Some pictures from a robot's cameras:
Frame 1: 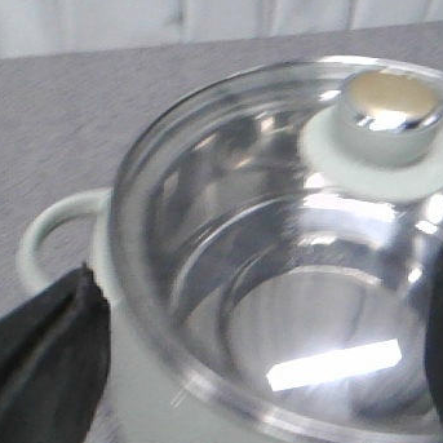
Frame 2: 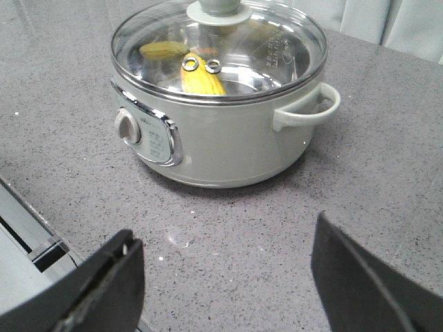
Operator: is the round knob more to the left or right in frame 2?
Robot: Left
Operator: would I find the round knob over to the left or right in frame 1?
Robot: Right
